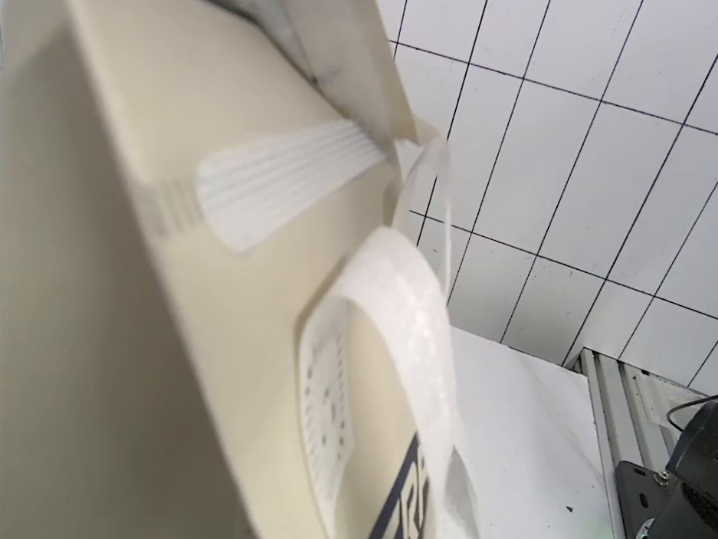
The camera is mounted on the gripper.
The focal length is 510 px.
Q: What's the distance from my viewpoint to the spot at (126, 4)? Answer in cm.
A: 5.6
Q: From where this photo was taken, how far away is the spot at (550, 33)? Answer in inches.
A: 21.6
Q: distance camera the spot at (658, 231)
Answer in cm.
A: 57.7
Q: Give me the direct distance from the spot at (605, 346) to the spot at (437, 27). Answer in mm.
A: 394
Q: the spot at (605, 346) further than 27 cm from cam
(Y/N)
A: Y
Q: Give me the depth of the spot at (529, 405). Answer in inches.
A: 20.0
